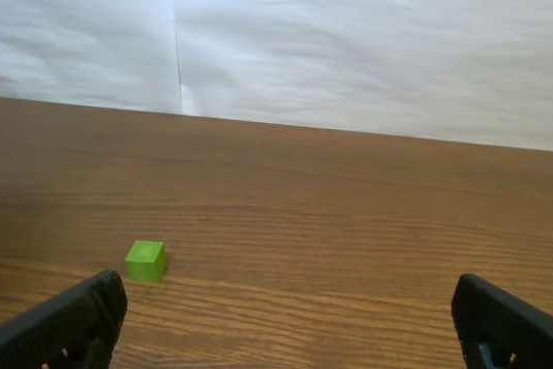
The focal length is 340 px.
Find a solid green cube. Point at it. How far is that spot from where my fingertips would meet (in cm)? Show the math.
Where the fingertips would meet: at (288, 291), depth ≈ 9.9 cm
Solid green cube: at (146, 259), depth ≈ 29.7 cm
Forward = object depth − fingertip depth = 29.7 − 9.9 = 19.8 cm
Right of the fingertips ≈ -12.5 cm
Down from the fingertips ≈ 3.3 cm
Straight-line distance = √(forward² + right² + down²) = √(19.8² + (-12.5)² + 3.3²) = 23.6 cm
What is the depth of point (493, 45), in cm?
53.9
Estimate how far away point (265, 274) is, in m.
0.33
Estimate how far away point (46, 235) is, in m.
0.35
